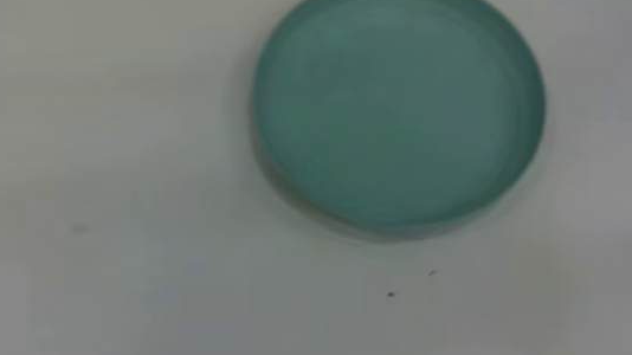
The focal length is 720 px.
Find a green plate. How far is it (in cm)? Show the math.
Location: (399, 91)
Edge pixels: (260, 135), (538, 66)
Size in pixels = sqrt((538 - 260)^2 + (135 - 66)^2) = 286 px
Real size: about 20.2 cm
Depth = focal length * real size / size in pixels = 720 * 20.2 / 286 = 50.9 cm
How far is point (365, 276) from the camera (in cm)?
47.9
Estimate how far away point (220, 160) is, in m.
0.506
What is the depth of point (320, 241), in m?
0.486
